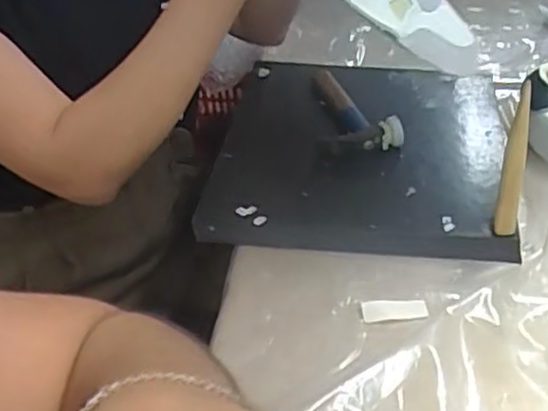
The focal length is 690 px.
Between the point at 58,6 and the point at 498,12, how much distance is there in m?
0.612

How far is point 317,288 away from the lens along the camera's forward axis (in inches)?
23.49

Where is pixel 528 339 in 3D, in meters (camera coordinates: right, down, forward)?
(0.202, 0.107, 0.531)

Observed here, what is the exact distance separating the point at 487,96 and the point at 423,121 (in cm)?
9.0

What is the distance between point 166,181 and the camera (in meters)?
0.885

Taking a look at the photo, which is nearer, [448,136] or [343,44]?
[448,136]

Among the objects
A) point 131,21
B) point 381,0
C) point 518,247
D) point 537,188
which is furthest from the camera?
point 131,21

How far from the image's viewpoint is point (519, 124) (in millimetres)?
536

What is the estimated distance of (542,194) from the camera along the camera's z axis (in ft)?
2.216

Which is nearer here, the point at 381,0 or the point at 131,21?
the point at 381,0

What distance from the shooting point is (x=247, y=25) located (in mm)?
768

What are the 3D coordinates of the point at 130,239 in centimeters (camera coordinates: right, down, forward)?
(-15.7, 3.7, 79.6)

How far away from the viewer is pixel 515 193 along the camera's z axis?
0.557 meters

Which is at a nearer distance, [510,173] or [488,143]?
[510,173]

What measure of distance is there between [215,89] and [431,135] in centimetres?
54.9

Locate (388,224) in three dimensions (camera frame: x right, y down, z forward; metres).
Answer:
(0.104, 0.017, 0.618)

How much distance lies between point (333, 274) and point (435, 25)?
0.234 meters

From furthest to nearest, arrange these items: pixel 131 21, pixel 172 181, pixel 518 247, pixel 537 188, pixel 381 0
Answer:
pixel 172 181
pixel 131 21
pixel 537 188
pixel 518 247
pixel 381 0

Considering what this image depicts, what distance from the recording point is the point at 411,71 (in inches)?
32.20

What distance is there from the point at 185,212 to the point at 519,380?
0.480 metres

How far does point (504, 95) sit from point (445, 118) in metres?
0.117

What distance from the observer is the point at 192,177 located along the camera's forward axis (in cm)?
91.0

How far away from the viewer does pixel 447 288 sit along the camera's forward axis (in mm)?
576
